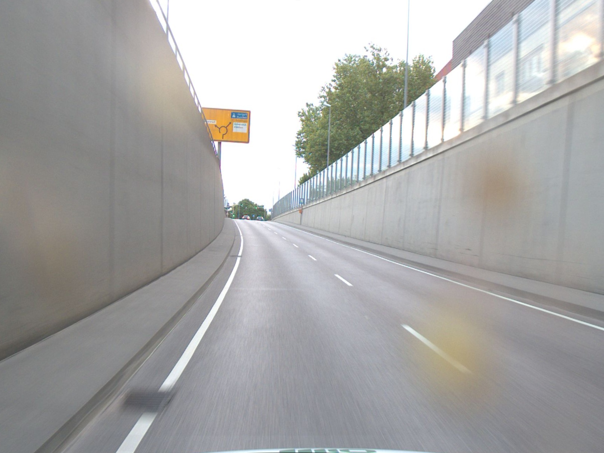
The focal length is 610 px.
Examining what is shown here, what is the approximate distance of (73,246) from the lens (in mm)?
7591

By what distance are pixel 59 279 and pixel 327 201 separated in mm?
50598

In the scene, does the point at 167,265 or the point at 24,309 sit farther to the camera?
the point at 167,265

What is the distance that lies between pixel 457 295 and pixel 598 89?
5442 millimetres

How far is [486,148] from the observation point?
67.2 ft

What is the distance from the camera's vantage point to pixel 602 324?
10342 mm

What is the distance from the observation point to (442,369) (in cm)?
677

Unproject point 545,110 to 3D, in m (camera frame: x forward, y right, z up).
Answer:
(16.36, 6.51, 2.97)

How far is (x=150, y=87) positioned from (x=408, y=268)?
43.1 ft

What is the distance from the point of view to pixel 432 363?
280 inches

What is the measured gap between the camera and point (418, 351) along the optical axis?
7685mm

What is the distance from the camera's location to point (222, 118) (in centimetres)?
4369

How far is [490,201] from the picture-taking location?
19.5 metres

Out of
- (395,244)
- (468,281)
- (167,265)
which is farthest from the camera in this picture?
(395,244)

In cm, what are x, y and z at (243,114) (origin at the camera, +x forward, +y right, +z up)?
(4391, -420, 771)

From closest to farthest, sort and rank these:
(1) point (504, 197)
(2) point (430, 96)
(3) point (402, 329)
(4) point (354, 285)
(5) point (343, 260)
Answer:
(3) point (402, 329)
(4) point (354, 285)
(1) point (504, 197)
(5) point (343, 260)
(2) point (430, 96)

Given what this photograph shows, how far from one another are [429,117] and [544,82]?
37.5ft

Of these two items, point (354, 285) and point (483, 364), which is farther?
point (354, 285)

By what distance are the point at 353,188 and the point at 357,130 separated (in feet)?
90.0

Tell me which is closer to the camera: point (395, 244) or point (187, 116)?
point (187, 116)

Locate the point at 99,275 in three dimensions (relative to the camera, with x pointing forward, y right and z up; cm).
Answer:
(881, -294, -68)

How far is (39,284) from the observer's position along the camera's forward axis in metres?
6.53

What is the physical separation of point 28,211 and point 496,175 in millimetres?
15894
